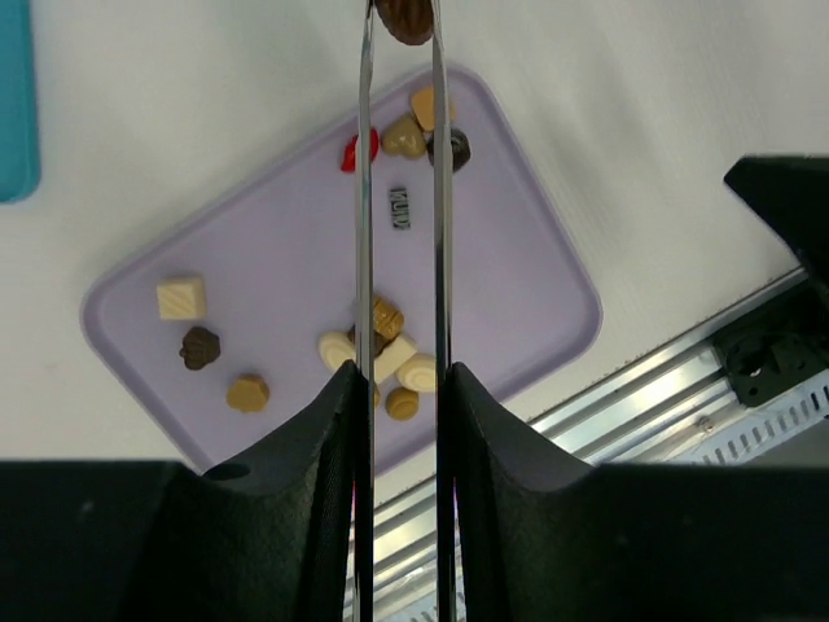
**Question:** If the dark brown oval chocolate at [461, 152] rolls and bumps the teal lid at [23, 156], does the teal lid at [23, 156] get pushed right or left as the camera sees it?
**Answer:** left

**Question:** If a tool must reach the teal lid at [23, 156] from the side not facing the dark brown oval chocolate at [461, 152], is that left or right, from the camera's view?
**Answer:** left

